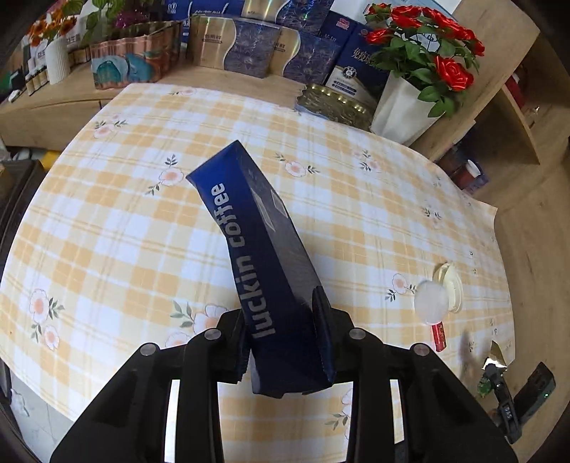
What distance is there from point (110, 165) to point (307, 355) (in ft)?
1.008

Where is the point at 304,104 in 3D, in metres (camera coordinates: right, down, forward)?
(0.051, -0.314, 0.451)

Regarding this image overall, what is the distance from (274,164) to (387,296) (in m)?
0.234

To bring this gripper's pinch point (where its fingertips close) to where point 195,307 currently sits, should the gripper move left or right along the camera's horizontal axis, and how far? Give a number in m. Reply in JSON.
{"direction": "left", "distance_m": 0.081}

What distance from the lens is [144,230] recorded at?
196 mm

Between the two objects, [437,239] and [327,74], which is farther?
[327,74]

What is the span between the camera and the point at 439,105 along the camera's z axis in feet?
0.949

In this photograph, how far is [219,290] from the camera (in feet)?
0.647

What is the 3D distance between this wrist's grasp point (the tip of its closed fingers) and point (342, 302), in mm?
126

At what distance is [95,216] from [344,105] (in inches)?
25.32

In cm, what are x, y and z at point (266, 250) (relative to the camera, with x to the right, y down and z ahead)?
(-0.7, 0.6, 9.3)

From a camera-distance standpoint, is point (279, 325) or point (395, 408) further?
point (395, 408)

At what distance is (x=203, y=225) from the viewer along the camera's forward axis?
22.1cm

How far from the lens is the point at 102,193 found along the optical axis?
0.194 m

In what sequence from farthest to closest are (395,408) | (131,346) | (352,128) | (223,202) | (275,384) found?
(352,128) > (395,408) > (131,346) > (223,202) > (275,384)

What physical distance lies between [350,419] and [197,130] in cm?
42.4

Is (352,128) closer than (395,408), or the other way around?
(395,408)

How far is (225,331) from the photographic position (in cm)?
8.0

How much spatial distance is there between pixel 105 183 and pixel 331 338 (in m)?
0.290

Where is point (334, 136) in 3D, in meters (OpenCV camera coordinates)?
(0.098, -0.192, 0.381)

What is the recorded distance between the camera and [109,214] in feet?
0.616

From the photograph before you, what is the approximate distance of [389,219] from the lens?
32.1 cm

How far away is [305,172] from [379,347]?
0.902 feet

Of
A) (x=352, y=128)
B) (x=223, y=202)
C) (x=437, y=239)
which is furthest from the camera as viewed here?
(x=352, y=128)

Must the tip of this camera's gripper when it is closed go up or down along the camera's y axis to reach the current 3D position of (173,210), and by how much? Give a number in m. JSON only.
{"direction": "up", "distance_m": 0.063}

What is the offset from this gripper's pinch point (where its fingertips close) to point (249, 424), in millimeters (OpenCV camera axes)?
(-31, 137, 14)

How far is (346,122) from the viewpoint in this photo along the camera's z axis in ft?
1.595
